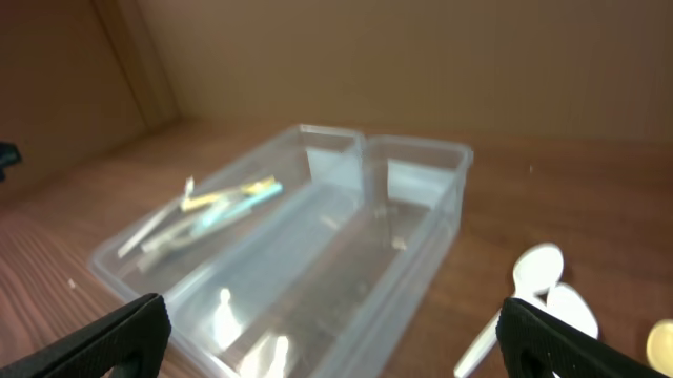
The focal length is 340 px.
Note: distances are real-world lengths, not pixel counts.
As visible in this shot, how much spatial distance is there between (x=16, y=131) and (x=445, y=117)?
91.7 centimetres

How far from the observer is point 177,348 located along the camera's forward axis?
0.33 meters

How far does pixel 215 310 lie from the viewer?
0.36 meters

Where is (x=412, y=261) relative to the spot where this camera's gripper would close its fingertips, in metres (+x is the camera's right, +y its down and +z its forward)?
(0.066, 0.027, 0.187)

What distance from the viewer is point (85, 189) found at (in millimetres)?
692

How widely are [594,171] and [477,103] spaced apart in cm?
20.4

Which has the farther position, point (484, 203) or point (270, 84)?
point (270, 84)

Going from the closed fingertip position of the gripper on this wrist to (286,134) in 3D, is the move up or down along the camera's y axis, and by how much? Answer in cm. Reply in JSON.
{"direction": "up", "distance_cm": 11.1}

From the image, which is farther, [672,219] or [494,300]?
[672,219]

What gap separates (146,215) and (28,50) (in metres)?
0.55

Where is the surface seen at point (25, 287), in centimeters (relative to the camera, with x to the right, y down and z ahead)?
(-41.2, 13.3, 45.3)

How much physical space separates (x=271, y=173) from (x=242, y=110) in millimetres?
508

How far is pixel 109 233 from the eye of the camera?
0.53 metres

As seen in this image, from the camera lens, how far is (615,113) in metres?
0.48

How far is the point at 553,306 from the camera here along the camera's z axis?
0.954 feet

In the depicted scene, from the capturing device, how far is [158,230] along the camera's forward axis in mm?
513

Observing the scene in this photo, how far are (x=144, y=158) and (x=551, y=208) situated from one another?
2.632 feet

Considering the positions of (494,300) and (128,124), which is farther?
(128,124)

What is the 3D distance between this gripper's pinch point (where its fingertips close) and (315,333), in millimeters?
247

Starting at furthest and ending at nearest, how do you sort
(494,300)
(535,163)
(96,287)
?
1. (535,163)
2. (96,287)
3. (494,300)

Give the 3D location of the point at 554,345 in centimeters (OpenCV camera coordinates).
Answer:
(4.7, 3.4, 7.2)

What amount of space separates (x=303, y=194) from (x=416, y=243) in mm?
281

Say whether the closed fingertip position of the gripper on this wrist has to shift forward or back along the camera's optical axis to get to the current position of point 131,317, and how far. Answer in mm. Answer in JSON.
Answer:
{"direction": "back", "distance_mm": 17}

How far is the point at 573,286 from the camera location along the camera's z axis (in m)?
0.32

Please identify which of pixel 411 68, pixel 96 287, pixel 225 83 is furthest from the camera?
pixel 225 83

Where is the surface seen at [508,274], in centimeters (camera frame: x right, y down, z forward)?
(17.5, 8.7, 33.9)

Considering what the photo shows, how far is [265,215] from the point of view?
49.8 cm
